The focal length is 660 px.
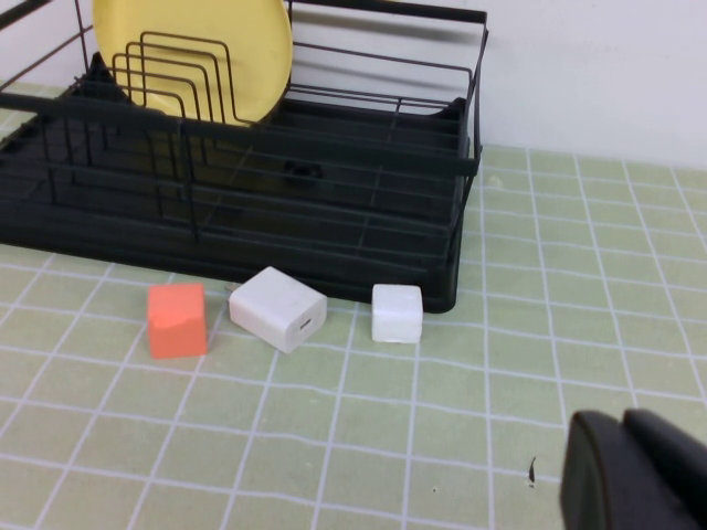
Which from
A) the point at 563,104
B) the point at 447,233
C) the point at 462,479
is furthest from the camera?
the point at 563,104

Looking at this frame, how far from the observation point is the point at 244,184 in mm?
600

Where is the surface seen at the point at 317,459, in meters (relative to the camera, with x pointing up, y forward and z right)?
(-0.114, 0.408, -0.016)

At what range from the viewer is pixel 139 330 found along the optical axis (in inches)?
18.64

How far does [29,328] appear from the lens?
1.512 ft

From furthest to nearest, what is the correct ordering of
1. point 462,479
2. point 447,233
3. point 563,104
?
point 563,104 > point 447,233 > point 462,479

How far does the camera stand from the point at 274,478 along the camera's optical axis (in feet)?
1.30

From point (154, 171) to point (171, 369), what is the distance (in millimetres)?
186

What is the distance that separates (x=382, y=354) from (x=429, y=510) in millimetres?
122

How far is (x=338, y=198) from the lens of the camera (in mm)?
597

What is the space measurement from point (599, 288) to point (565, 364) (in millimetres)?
105

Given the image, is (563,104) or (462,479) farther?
(563,104)

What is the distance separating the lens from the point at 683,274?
23.32 inches

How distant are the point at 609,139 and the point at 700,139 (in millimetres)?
94

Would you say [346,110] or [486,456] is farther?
[346,110]

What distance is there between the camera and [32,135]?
0.63 m

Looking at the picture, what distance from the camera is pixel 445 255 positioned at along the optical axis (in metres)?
0.54

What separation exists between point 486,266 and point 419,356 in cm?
13.0

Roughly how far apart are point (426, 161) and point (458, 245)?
0.14 meters

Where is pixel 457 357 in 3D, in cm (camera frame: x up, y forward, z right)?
(-6.1, 48.7, 8.3)

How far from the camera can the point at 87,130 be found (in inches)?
24.03

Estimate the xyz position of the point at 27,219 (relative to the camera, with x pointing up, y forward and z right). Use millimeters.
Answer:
(43, 532, -252)

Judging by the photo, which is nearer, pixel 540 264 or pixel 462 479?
pixel 462 479
